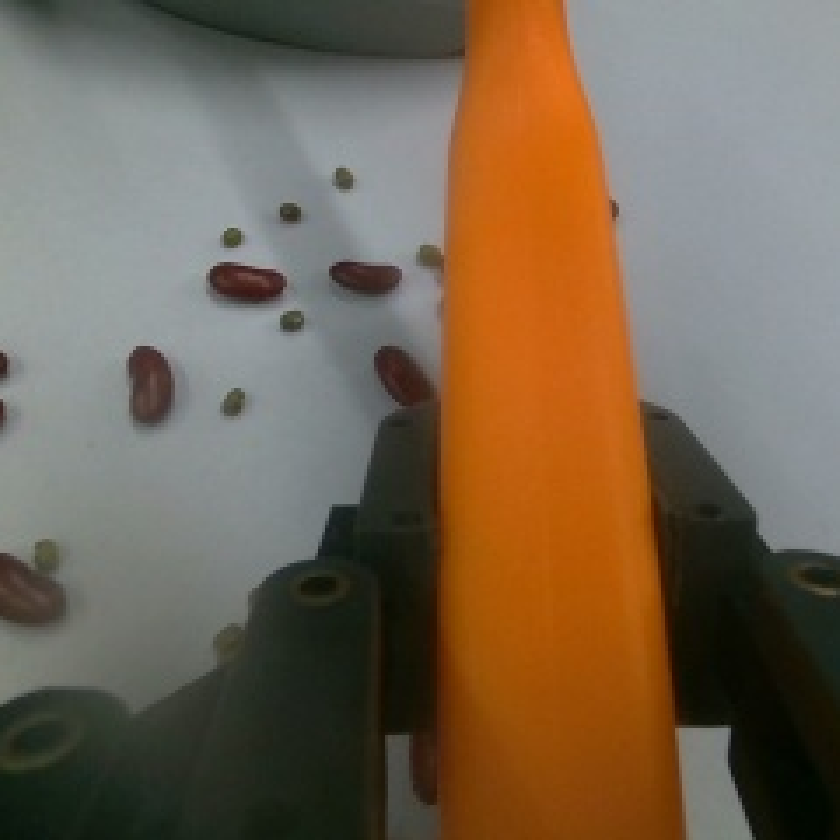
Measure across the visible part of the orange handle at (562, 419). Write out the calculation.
Physical size: about 2.2 cm
Opposite edges: (443, 424), (638, 417)
Size in pixels = sqrt((638 - 443)^2 + (424 - 417)^2) = 195 px
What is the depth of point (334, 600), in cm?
6.9
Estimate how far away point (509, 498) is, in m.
0.08
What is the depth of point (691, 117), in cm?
23.2
